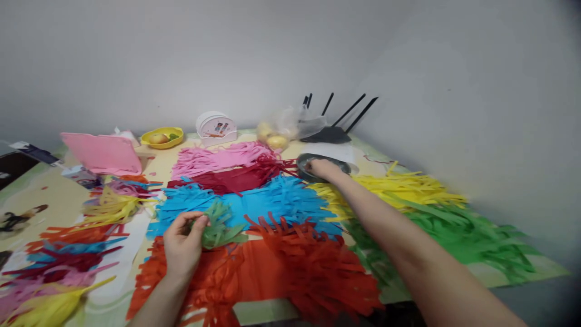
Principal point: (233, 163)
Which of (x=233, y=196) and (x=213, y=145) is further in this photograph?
(x=213, y=145)

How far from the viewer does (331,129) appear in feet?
2.308

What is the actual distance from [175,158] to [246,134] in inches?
14.53

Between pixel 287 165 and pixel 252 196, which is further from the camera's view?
pixel 287 165

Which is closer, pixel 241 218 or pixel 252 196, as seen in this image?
pixel 241 218

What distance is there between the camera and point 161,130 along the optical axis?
2.353 ft

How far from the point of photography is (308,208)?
398 mm

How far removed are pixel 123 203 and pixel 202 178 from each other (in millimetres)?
233

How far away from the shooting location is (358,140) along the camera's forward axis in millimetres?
700

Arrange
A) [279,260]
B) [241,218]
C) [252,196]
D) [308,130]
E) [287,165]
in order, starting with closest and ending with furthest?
[279,260], [241,218], [252,196], [287,165], [308,130]

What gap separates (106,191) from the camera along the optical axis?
411 mm

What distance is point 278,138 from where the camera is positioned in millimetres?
568

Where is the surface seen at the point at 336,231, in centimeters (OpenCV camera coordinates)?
(25.6, 22.2, 35.8)

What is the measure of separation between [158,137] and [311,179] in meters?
0.653

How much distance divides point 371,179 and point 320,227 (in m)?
0.275

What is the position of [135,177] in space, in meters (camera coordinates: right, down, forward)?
(-0.337, 0.061, 0.500)

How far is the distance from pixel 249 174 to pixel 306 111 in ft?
1.271

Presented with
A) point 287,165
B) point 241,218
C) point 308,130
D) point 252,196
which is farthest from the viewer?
point 308,130

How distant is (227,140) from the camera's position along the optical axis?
0.677 metres

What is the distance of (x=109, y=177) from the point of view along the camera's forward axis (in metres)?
0.531

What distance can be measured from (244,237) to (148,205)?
0.301 meters

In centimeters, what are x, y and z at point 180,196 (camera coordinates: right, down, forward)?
(-15.8, 12.9, 43.5)

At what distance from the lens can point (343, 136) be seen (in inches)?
26.57
